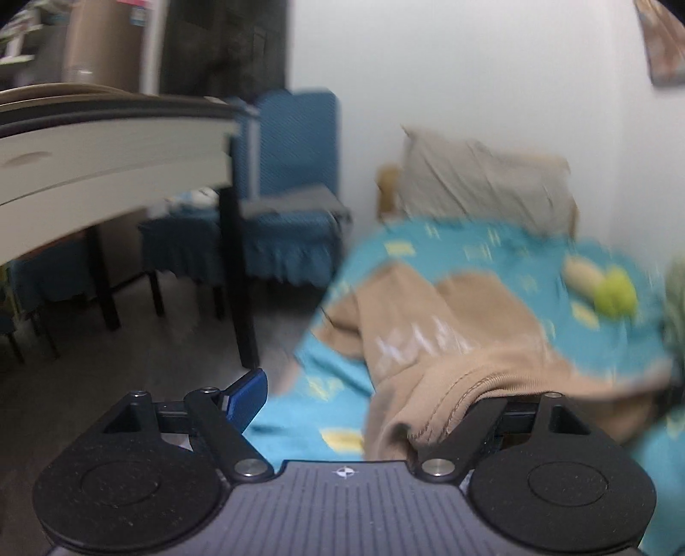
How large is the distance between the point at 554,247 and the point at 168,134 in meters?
1.089

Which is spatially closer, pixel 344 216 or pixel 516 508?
pixel 516 508

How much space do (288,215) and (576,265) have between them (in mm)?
851

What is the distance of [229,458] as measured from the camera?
0.205ft

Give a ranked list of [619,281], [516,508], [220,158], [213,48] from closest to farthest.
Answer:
1. [516,508]
2. [619,281]
3. [220,158]
4. [213,48]

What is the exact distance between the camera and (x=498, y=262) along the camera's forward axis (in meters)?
0.688

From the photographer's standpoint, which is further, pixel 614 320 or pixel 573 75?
pixel 573 75

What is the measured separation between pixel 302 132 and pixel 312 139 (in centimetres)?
5.4

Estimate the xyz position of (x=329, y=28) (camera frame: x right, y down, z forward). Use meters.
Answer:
(-0.075, -1.193, 1.043)

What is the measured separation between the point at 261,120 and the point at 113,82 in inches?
38.66

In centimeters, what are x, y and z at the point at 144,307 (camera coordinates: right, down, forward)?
(-97.3, 5.0, 132.1)

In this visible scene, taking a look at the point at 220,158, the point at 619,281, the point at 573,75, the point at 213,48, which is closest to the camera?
the point at 619,281

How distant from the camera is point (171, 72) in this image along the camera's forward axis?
51.83 inches

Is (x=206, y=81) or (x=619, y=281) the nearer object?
(x=619, y=281)

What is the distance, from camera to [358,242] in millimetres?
1415

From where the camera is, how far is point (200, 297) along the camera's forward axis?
4.624 feet

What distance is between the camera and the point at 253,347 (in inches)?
37.69

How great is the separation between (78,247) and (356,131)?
1265mm

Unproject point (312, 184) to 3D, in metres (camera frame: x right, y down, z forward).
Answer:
(-0.148, -0.489, 1.328)

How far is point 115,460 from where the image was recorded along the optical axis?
0.164 feet

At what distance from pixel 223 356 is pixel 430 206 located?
886 mm

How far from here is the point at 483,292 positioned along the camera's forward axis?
0.437 metres

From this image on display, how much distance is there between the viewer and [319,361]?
0.365m
